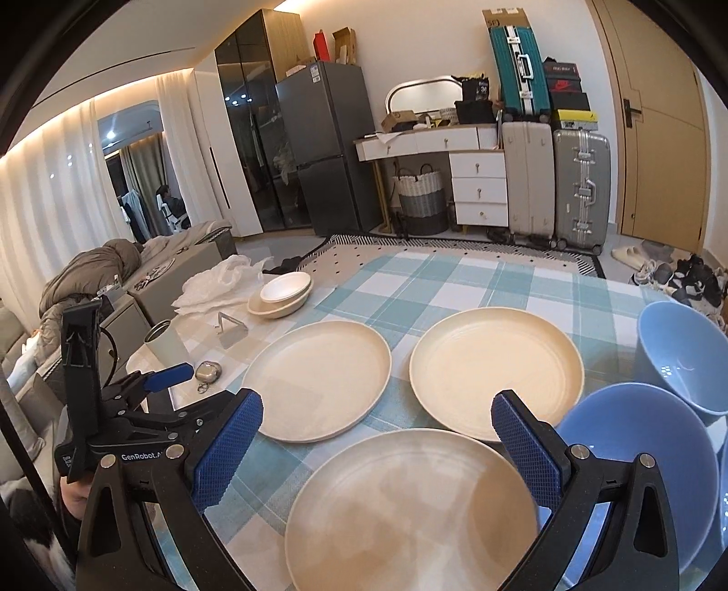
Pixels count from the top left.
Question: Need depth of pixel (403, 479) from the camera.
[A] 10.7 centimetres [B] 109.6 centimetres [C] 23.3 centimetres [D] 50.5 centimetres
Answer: C

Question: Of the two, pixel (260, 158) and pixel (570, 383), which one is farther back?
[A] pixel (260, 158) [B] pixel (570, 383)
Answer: A

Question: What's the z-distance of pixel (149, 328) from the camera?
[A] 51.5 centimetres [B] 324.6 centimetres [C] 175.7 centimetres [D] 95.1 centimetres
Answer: D

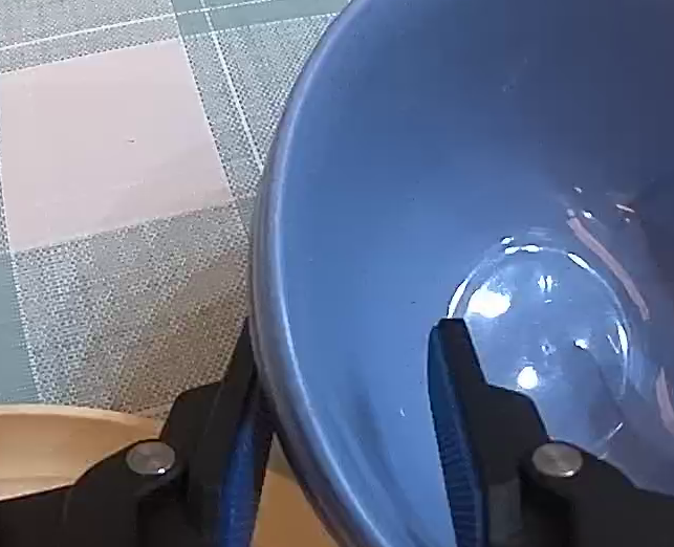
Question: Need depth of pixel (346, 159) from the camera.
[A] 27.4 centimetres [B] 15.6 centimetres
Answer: B

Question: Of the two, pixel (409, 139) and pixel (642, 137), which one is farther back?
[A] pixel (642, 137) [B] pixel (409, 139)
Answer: A

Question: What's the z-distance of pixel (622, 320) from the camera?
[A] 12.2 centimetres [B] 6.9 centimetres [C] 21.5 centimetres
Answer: C

